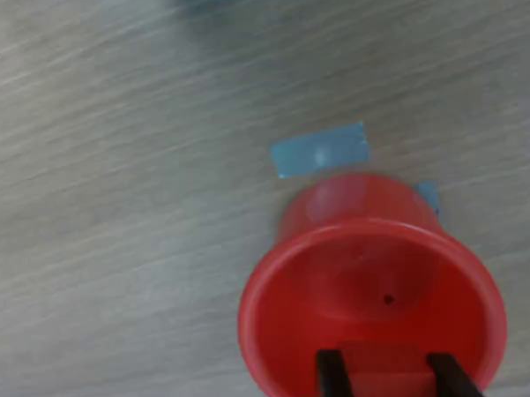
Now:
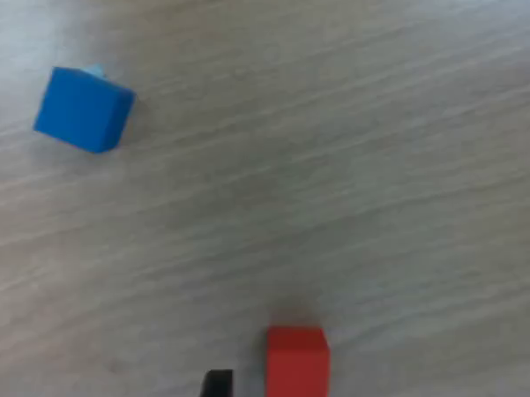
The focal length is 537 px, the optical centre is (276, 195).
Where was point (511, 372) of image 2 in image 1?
out of view
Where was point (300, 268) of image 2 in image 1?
out of view
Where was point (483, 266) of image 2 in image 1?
out of view
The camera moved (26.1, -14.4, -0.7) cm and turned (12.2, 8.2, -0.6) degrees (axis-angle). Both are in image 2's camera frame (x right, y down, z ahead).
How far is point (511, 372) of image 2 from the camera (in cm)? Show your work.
Match in image 1: out of view, so can't triangulate
Depth by eye ~ 25.5 cm
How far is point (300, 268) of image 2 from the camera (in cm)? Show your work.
Match in image 1: out of view, so can't triangulate
Depth by eye ~ 24.3 cm
